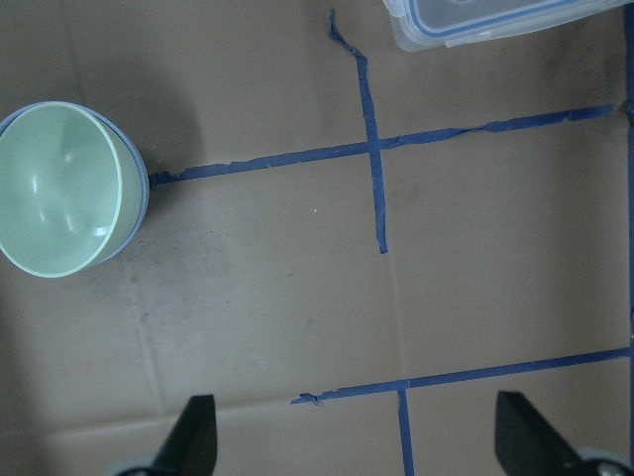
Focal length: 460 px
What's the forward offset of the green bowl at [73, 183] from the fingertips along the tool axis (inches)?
10.6
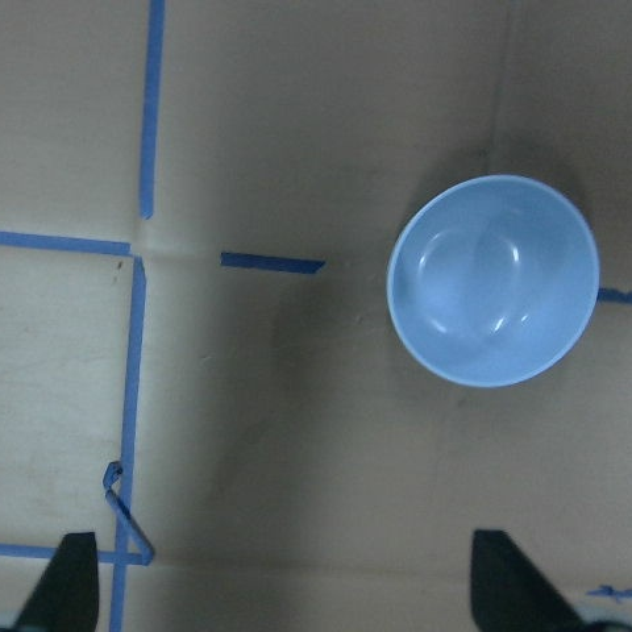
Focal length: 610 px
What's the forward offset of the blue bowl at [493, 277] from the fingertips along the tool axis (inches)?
11.1
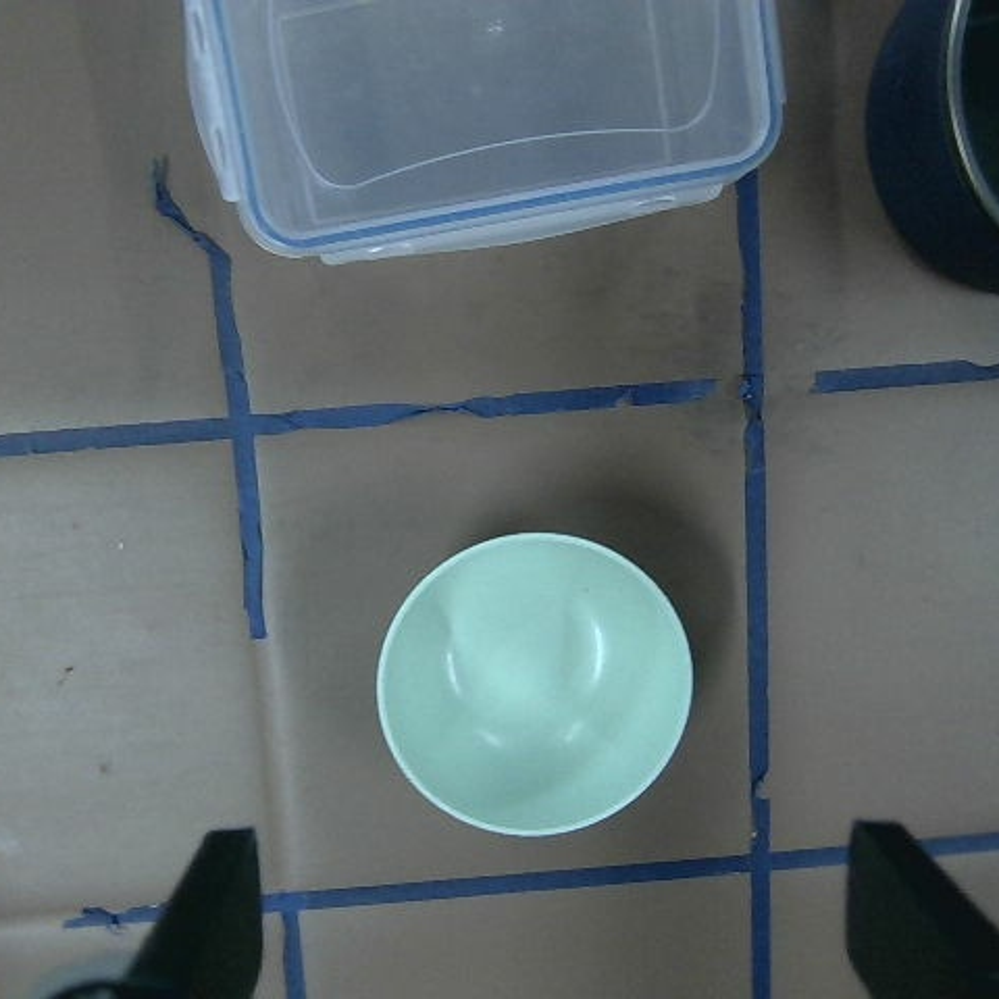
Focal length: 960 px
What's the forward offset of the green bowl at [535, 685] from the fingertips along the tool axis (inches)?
11.7
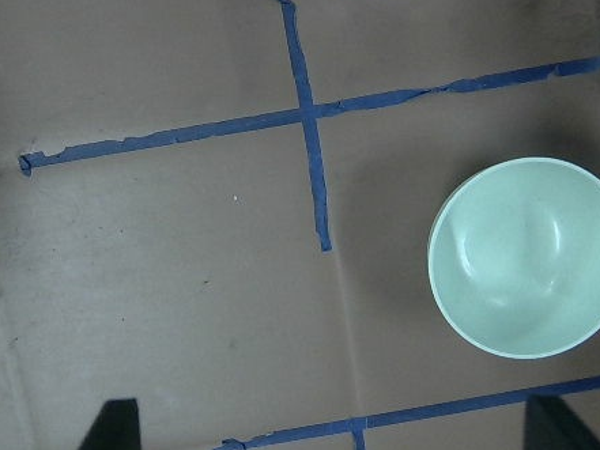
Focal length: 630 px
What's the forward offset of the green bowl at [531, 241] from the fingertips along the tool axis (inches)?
11.8
